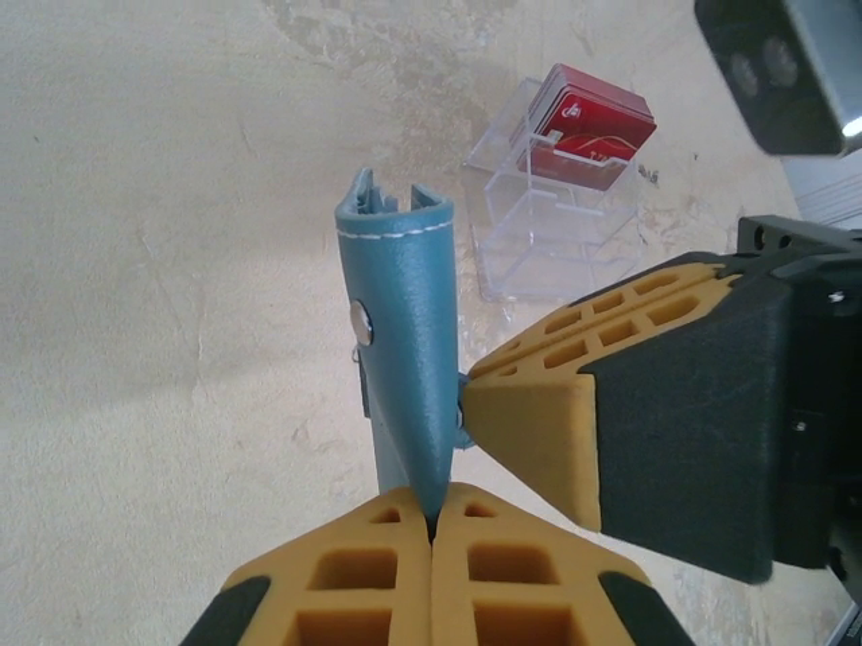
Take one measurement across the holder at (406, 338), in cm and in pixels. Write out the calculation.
Actual size ~ 1.5 cm
Opposite edges: (354, 350), (457, 342)
Size in pixels = sqrt((457 - 354)**2 + (350 - 342)**2) = 103 px
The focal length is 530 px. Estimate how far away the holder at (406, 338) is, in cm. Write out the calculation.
Distance = focal length * actual size / size in pixels = 530 * 1.5 / 103 = 7.7 cm
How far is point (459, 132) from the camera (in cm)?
35.4
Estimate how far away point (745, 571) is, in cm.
10.0
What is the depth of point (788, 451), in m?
0.097
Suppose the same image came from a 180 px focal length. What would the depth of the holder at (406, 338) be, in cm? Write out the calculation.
Distance = focal length * actual size / size in pixels = 180 * 1.5 / 103 = 2.6 cm
